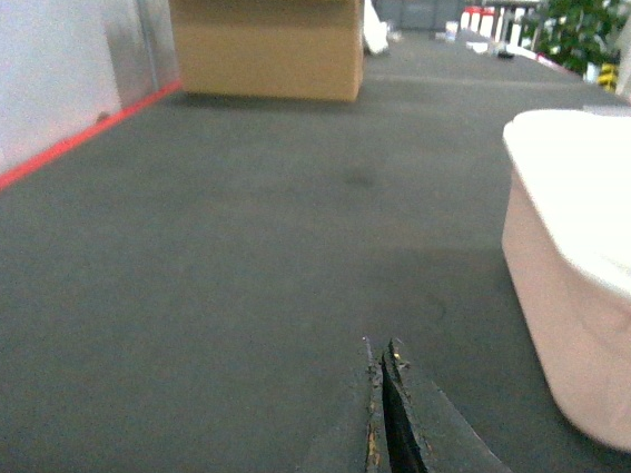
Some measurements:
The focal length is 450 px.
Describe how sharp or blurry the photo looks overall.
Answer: The photo looks soft and somewhat blurry, especially in the background.
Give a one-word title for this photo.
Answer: Workspace
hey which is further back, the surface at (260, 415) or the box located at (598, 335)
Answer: the surface at (260, 415)
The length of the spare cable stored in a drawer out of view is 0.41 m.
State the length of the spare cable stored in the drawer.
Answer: The spare cable is 0.41 m long.
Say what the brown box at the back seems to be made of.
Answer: The brown box at the back seems to be made of cardboard.
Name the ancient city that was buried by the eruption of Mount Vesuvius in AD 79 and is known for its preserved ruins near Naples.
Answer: Pompeii was buried by the eruption of Mount Vesuvius in AD 79.
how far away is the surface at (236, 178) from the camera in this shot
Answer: 73.8 cm
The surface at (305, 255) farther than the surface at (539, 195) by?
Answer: 21.2 cm
